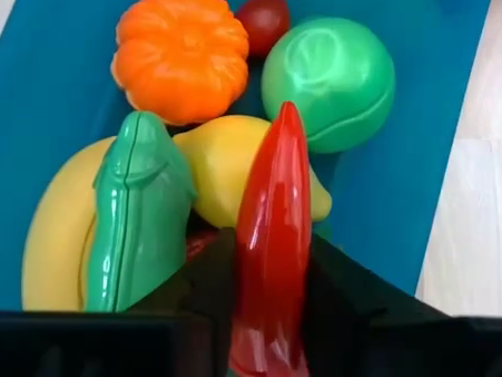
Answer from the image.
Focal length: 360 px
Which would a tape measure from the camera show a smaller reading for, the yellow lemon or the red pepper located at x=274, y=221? The red pepper
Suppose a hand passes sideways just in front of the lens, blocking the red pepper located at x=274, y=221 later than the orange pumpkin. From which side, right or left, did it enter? Left
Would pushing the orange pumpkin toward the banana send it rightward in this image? No
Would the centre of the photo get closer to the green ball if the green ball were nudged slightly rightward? No
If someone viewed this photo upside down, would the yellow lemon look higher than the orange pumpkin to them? Yes
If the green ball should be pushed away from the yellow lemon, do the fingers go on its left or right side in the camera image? Left
